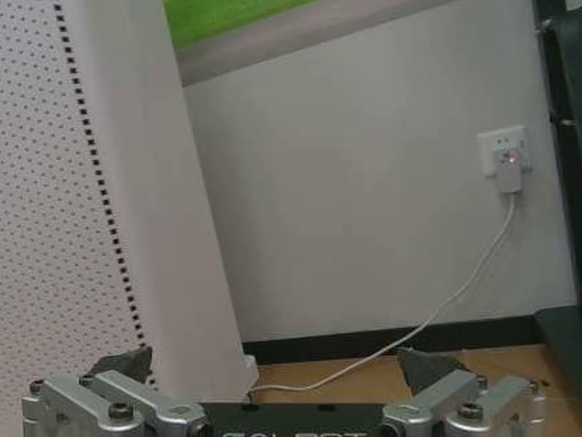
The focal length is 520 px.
Prompt: distance the wall socket at [510, 160] and pixel [365, 101]
a: 30 centimeters
b: 14 centimeters
Response: a: 30 centimeters

Prompt: Work out how far the wall socket at [510, 160] is from the camera's viewpoint.
a: 56 centimeters
b: 101 centimeters
Response: b: 101 centimeters

Prompt: Which one's nearer, pixel [317, 37] or pixel [554, 5]?
a: pixel [317, 37]
b: pixel [554, 5]
Response: b: pixel [554, 5]

Prompt: Between pixel [269, 80] and pixel [59, 276], which is at greater depth?
a: pixel [269, 80]
b: pixel [59, 276]
Response: a: pixel [269, 80]

Prompt: What's farther from the viewpoint: pixel [169, 361] or pixel [525, 215]?
a: pixel [525, 215]
b: pixel [169, 361]
Response: a: pixel [525, 215]

